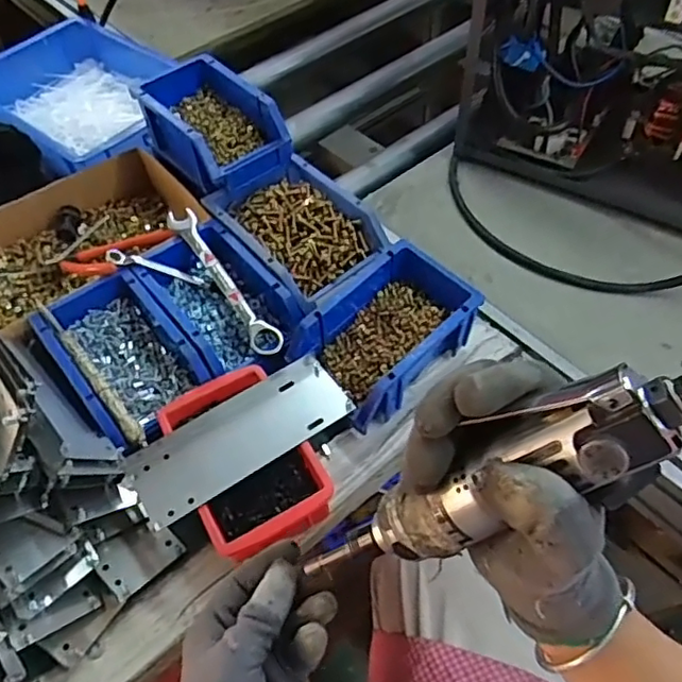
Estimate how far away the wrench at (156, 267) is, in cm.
61.0
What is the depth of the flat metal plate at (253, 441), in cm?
50.7
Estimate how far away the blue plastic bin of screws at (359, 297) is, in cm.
57.4
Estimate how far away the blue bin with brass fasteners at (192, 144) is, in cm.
68.2
